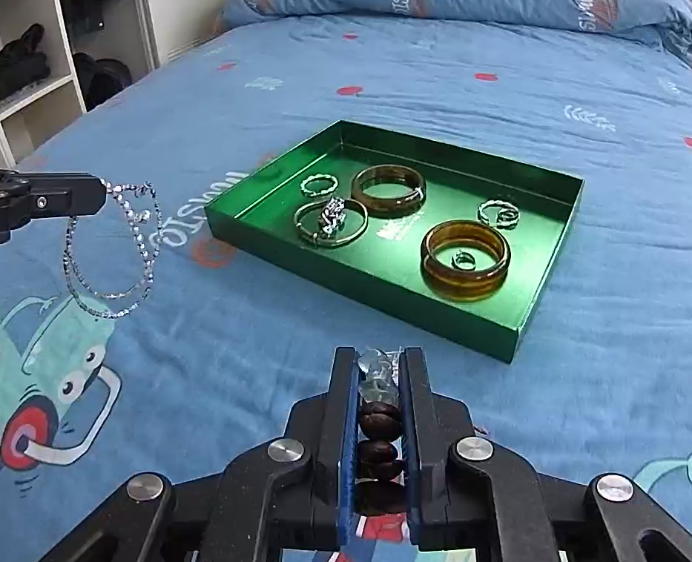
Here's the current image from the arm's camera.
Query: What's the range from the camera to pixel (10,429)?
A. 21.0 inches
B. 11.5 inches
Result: B. 11.5 inches
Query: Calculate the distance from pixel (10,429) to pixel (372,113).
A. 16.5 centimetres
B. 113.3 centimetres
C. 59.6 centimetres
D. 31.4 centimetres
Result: C. 59.6 centimetres
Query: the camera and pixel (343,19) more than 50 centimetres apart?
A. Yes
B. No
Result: A. Yes
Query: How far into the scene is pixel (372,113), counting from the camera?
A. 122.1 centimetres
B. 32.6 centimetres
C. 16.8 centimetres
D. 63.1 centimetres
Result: D. 63.1 centimetres
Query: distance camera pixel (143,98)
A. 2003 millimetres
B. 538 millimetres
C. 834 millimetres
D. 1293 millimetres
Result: C. 834 millimetres
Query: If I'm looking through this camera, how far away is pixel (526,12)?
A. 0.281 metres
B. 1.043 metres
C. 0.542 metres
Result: B. 1.043 metres
